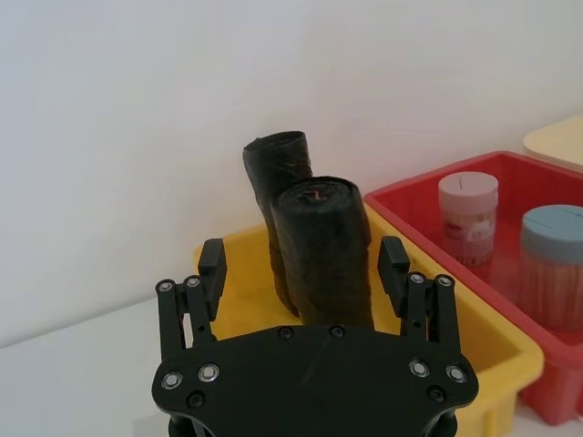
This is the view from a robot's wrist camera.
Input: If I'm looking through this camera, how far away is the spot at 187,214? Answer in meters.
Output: It's about 0.394 meters away.
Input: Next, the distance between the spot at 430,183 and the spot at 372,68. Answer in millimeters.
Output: It's about 147 millimeters.
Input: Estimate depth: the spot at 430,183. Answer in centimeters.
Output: I'd estimate 42.0 centimeters.
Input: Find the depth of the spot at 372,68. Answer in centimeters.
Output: Approximately 38.2 centimeters.
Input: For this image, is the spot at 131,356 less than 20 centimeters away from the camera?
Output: No
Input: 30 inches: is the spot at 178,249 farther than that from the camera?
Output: No
